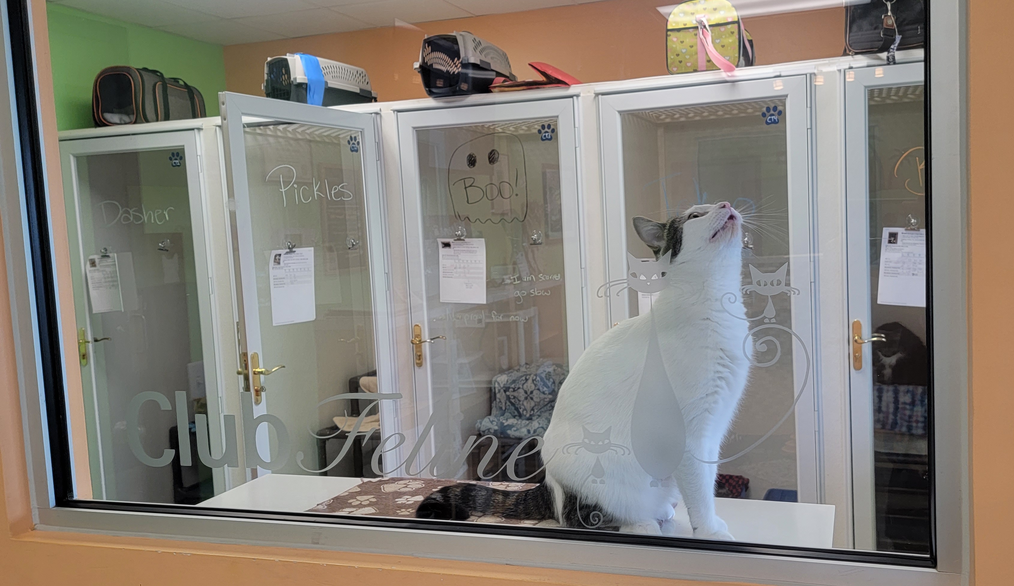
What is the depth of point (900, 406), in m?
1.227
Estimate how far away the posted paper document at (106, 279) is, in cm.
228.3
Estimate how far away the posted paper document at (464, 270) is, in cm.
176.3
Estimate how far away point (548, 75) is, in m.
1.538
